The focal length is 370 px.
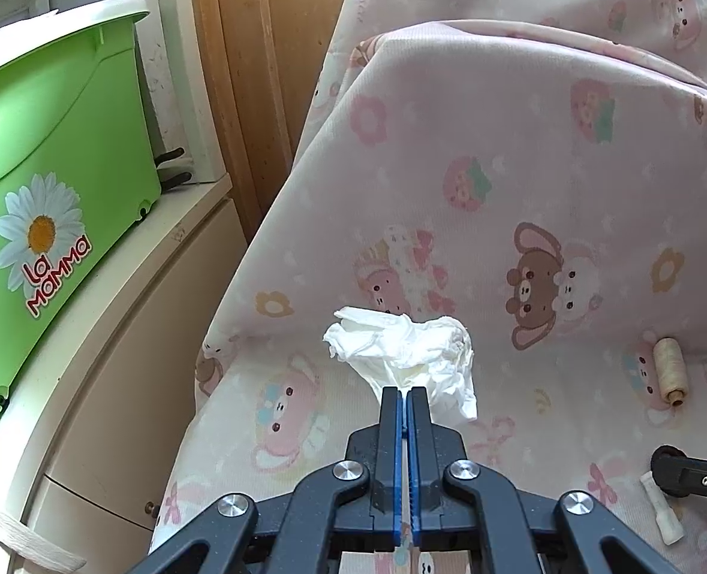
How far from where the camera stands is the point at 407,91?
164 millimetres

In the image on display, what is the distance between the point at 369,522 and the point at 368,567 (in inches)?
5.08

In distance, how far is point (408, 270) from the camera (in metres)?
0.233

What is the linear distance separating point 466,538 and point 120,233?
44.7cm

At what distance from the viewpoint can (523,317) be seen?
230 mm

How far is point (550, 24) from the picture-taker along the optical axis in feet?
0.720

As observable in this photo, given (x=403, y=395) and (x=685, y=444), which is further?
(x=685, y=444)

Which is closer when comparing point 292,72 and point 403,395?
point 403,395

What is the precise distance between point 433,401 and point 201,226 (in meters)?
0.413

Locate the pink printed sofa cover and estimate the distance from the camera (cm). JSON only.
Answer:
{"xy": [522, 154], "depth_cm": 16.7}

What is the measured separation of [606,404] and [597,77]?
20.4 cm

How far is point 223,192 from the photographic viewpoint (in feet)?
1.561

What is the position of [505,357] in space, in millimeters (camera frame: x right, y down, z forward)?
(106, 49, 239)

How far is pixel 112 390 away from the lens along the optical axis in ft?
1.004

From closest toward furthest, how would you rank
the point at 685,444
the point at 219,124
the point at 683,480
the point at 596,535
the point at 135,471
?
1. the point at 596,535
2. the point at 683,480
3. the point at 685,444
4. the point at 135,471
5. the point at 219,124

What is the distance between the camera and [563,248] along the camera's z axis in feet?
0.625

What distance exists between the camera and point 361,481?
74 millimetres

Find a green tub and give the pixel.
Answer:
(30, 190)

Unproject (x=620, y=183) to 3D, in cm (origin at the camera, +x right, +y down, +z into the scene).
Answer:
(14.1, -5.8, 15.4)

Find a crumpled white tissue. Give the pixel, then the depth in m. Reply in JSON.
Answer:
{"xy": [402, 352], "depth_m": 0.139}
